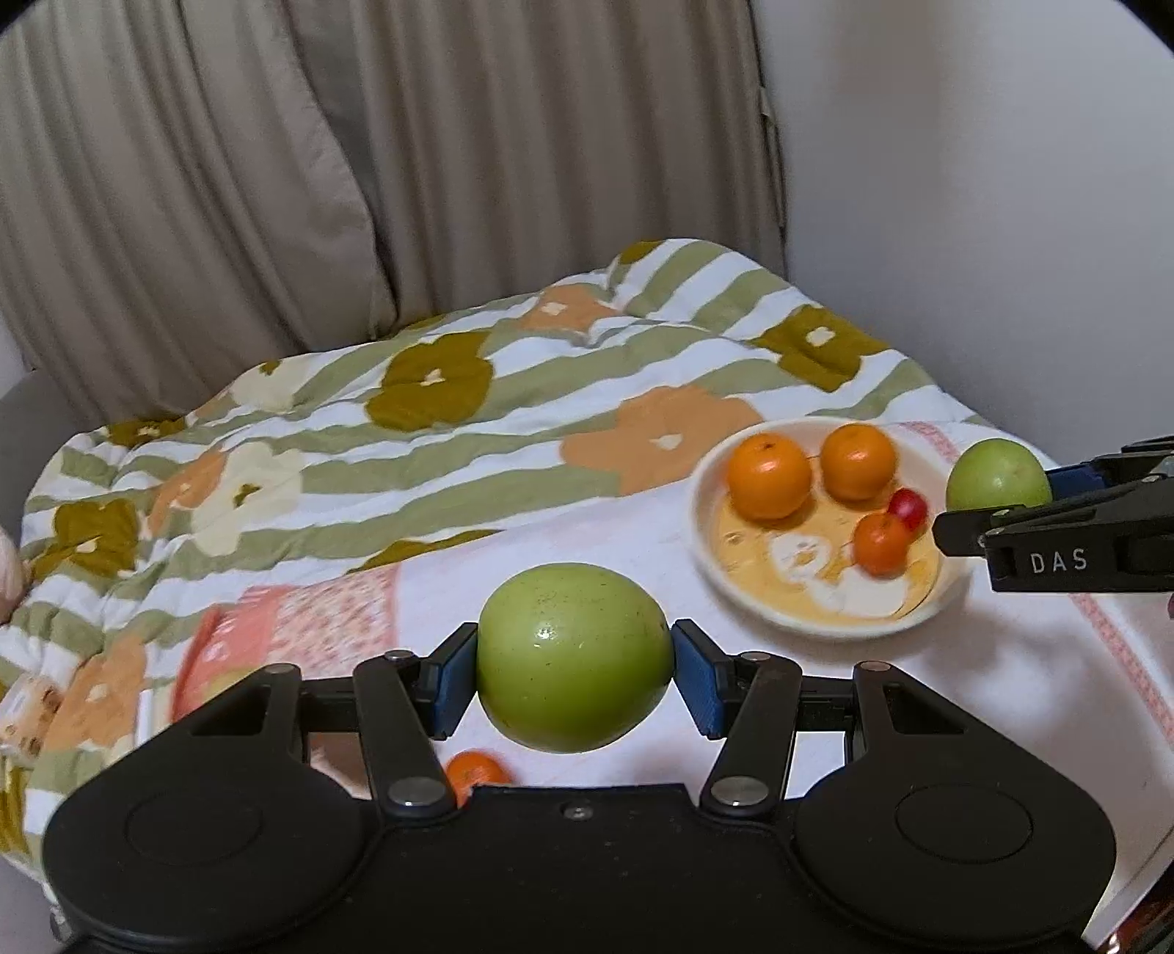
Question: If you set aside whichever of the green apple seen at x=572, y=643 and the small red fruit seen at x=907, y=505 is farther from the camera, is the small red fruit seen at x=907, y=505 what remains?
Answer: no

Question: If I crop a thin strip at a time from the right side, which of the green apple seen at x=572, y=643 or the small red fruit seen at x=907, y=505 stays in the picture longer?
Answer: the green apple

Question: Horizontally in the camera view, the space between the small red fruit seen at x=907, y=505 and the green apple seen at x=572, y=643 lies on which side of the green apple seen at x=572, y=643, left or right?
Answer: right

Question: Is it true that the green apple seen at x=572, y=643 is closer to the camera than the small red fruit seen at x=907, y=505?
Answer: yes

